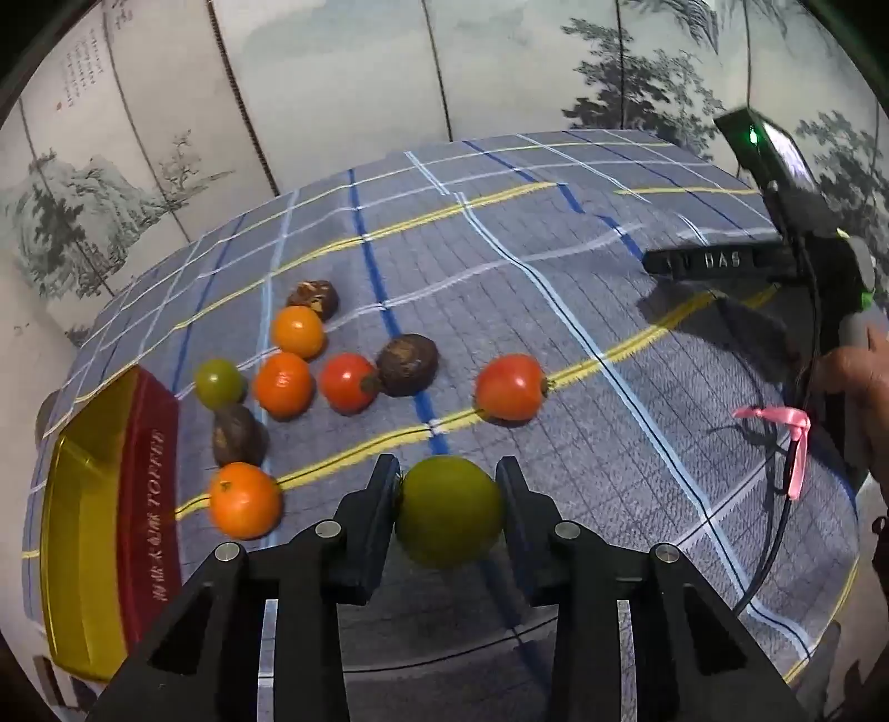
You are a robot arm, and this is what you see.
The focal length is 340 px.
- Dragging both straight at the camera, does the red tomato at (510, 387) reach it before the green fruit at (449, 520)?
- no
- Working up from the photo's lower edge, would the green fruit at (449, 520) be met sooner than the red tomato at (510, 387)?
- yes
- Which of the red tomato at (510, 387) or the green fruit at (449, 520) could a straight wire from the camera reach only using the longer length?
- the red tomato
